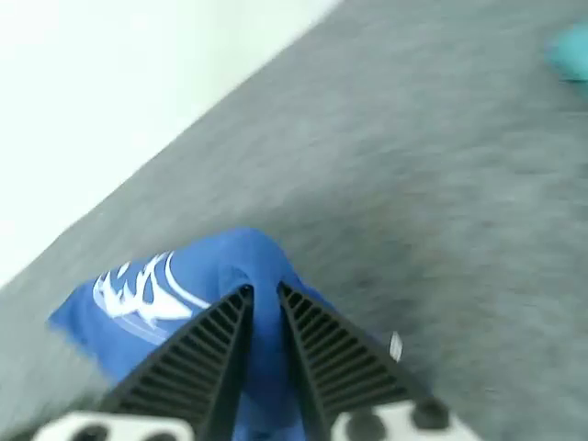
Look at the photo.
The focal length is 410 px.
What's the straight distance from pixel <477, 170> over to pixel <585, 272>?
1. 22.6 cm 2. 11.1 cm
2.

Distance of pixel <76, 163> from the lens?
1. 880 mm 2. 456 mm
2.

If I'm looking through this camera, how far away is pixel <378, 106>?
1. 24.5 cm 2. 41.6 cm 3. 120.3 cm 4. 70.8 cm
2.

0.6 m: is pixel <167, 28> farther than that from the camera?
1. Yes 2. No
2.

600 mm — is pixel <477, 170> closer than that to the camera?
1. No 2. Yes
2.

